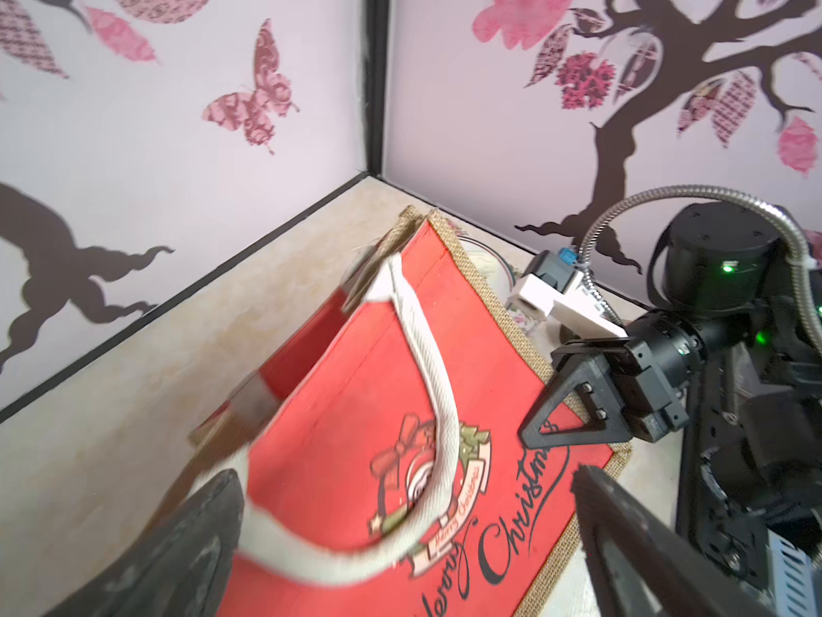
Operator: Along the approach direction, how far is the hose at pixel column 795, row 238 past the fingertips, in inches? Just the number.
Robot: 6.2
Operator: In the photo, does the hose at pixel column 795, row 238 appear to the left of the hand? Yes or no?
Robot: No.
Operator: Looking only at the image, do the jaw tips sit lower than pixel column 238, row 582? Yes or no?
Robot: No.
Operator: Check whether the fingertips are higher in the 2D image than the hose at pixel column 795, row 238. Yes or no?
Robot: No.
